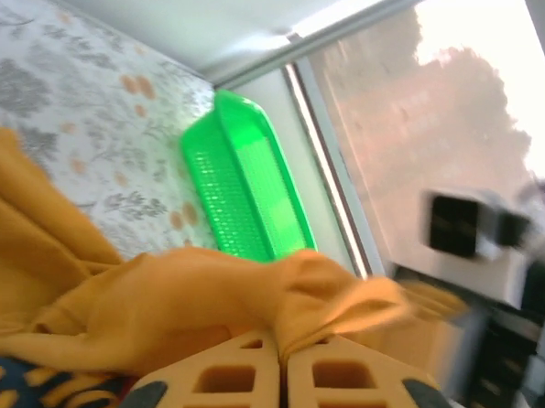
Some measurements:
Measured from the camera, the closer of the point at (91, 218) and the green basket at (239, 185) is the point at (91, 218).
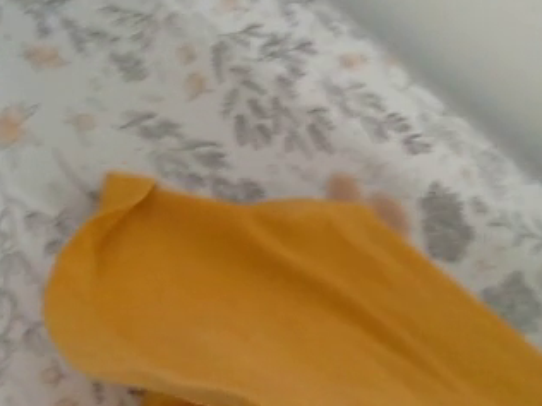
Measured from the camera, the closer of the point at (499, 64) and the point at (177, 139) is the point at (177, 139).
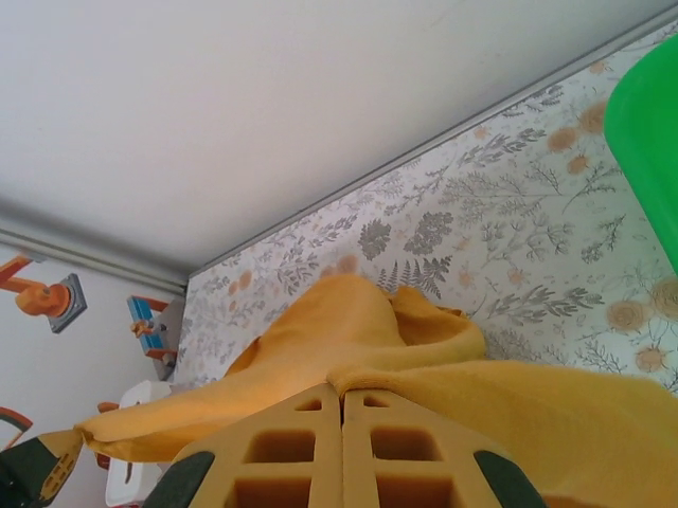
Measured from the camera, the closer of the point at (82, 321) and the point at (435, 227) is the point at (435, 227).
